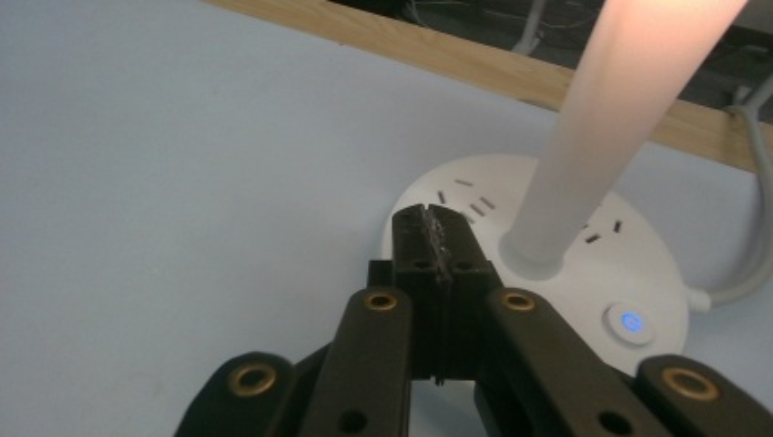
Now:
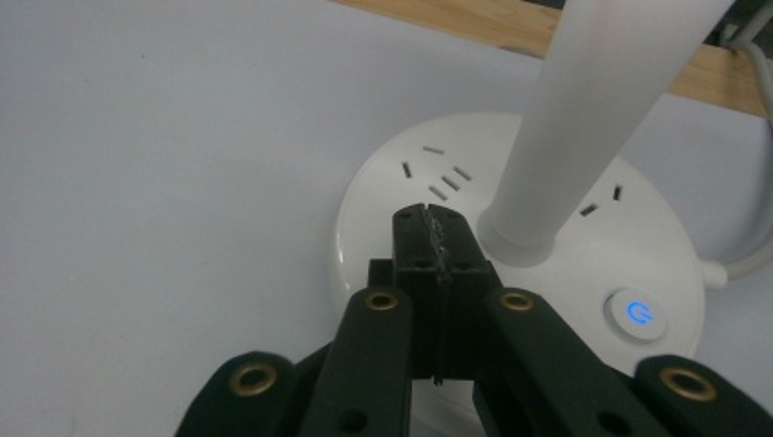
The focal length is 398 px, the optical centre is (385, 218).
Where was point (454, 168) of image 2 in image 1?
[481, 198]
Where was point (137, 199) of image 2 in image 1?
[210, 210]
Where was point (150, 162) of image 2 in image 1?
[221, 181]
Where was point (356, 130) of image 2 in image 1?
[395, 164]
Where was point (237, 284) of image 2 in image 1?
[293, 285]
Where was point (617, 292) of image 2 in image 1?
[614, 305]
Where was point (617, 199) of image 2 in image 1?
[617, 231]
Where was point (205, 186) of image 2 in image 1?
[266, 203]
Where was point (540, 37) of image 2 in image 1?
[556, 93]
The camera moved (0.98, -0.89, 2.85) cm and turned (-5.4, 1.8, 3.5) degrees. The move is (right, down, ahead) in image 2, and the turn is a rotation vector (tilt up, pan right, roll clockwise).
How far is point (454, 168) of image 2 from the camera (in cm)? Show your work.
In image 1: (481, 198)
Lens distortion: small
With the camera's turn undone = (481, 198) rotated by (5.4, -1.8, -3.5) degrees = (466, 155)
Shift in y = 155 - 168 = -13 px
Pixels from centre = 155 - 218 = -63 px
Depth = (focal length * move down - pixels from centre * move ahead) / shift = (398 * (-0.89) - (-63) * 2.85) / (-13) = (-354.22 - (-179.55)) / (-13) = -174.67 / (-13) = 13.4 cm
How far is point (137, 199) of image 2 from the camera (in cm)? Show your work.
In image 1: (210, 210)
Lens distortion: small
With the camera's turn undone = (210, 210) rotated by (5.4, -1.8, -3.5) degrees = (193, 183)
Shift in x = 193 - 137 = 56 px
Pixels from centre = 193 - 385 = -192 px
Depth = (focal length * move right - pixels from centre * move ahead) / shift = (398 * 0.98 - (-192) * 2.85) / 56 = (390.04 - (-547.2)) / 56 = 937.24 / 56 = 16.7 cm
